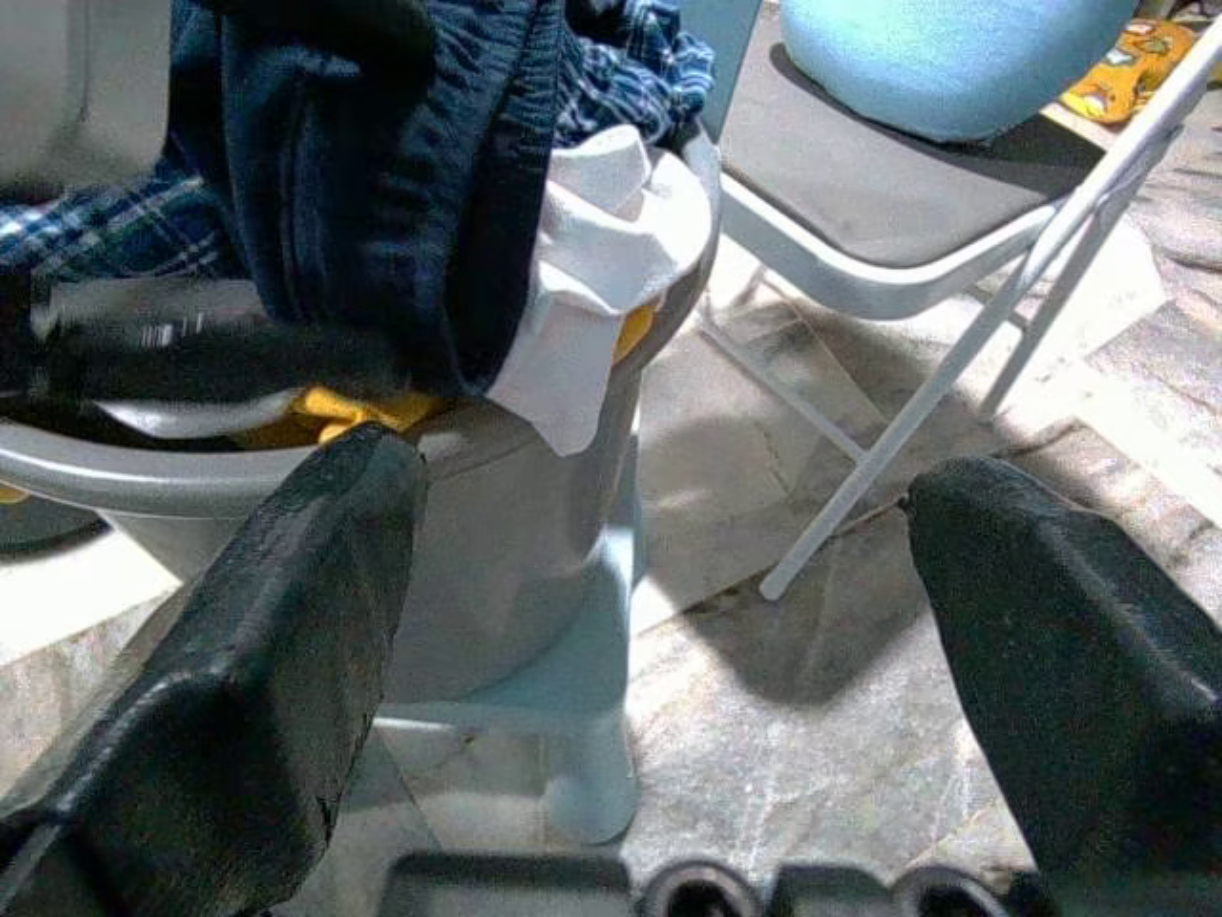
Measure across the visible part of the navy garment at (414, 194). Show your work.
Physical span ≈ 8.5 cm
Opposite edges: (209, 186), (541, 199)
Apparent span = √((541 - 209)² + (199 - 186)²) = 332 px
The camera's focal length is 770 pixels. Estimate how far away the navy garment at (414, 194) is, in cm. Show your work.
Distance = focal length · physical span / apparent span = 770 · 8.5 / 332 = 19.7 cm
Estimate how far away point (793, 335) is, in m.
1.088
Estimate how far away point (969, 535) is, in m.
0.088
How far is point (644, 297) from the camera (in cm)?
22.9
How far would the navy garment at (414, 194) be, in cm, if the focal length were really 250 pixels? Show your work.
Distance = focal length · physical span / apparent span = 250 · 8.5 / 332 = 6.4 cm
